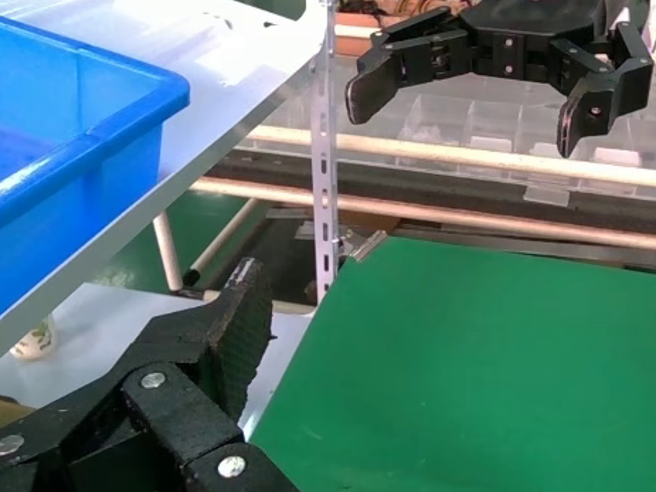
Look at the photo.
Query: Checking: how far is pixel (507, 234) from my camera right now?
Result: 36.5in.
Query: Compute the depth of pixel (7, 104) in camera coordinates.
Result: 17.0in.
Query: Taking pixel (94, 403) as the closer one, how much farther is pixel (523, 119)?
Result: 38.9in.
